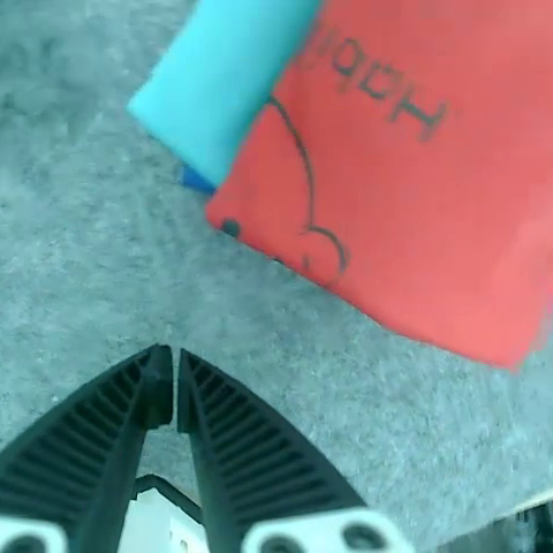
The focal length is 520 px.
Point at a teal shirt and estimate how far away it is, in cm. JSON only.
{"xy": [226, 69], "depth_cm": 20.4}
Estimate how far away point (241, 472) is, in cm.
9.1
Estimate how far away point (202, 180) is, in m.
0.231
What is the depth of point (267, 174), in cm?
20.4
